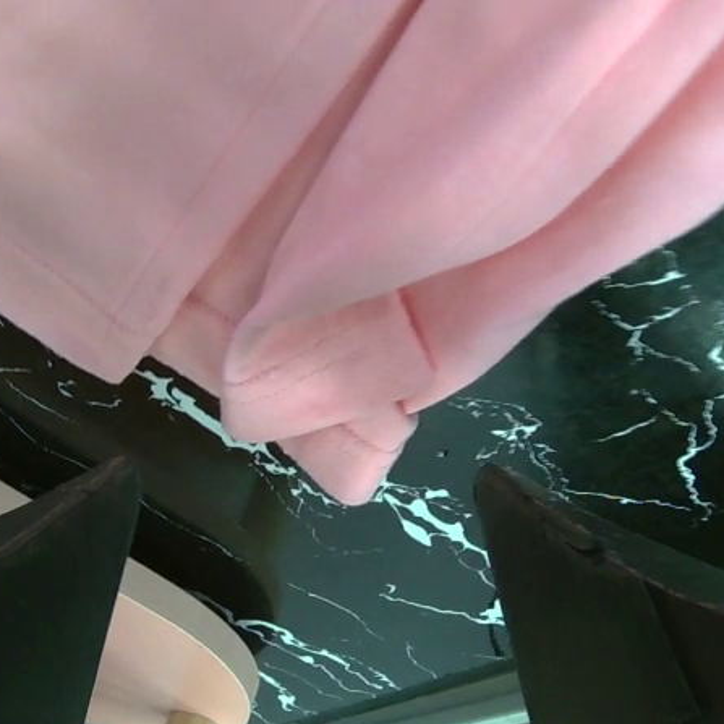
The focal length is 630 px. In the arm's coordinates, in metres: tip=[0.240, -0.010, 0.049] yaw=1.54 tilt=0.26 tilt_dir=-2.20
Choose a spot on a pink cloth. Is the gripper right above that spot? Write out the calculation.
Pink cloth: pixel (315, 203)
Going straight down, the gripper lands at: (327, 411)
Gap right in the image: about -0.006 m
Gap up in the image: about 0.052 m
Image right, in the arm's axes = (cos(yaw), sin(yaw)) = (cos(1.54), sin(1.54)) = (0.031, 1.000)
Image up, in the arm's axes = (-sin(yaw), cos(yaw)) = (-1.000, 0.031)
Move = gap right * image right + gap up * image up = -0.006 * (0.031, 1.000) + 0.052 * (-1.000, 0.031) = (-0.052, -0.004) m
Goal = tip + move = (0.240, -0.010) + (-0.052, -0.004) = (0.188, -0.014) m
Length of the move = sqrt((-0.052)^2 + (-0.004)^2) = 0.052 m
Lined up (within 0.02 m)? 0.052 >= 0.02, so no
